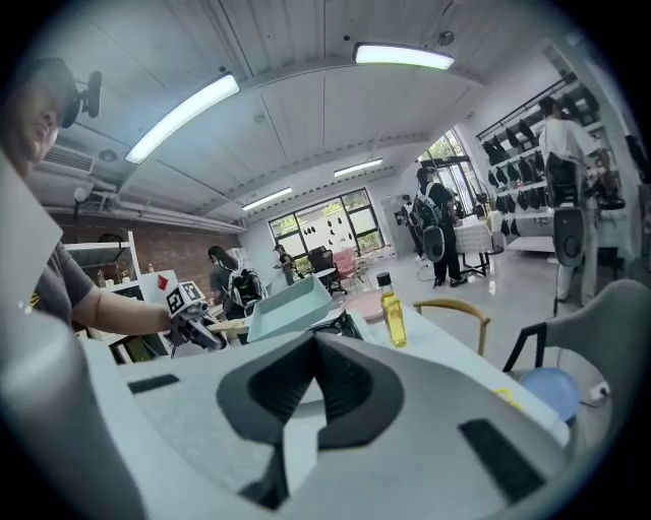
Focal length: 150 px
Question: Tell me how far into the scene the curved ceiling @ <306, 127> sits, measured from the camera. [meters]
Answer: ~1.982 m

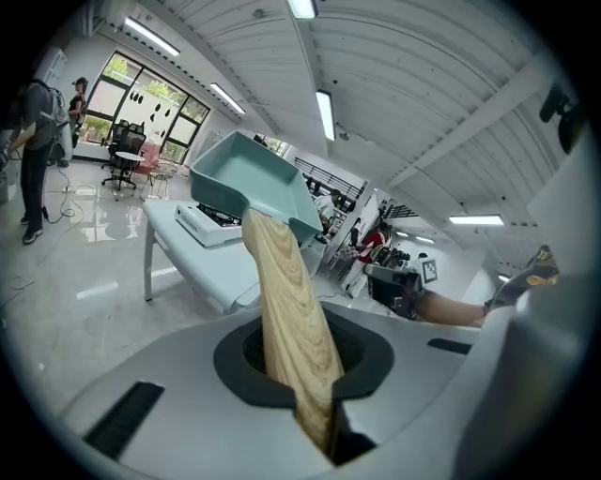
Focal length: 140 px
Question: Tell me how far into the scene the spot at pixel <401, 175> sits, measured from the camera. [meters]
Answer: ~2.715 m

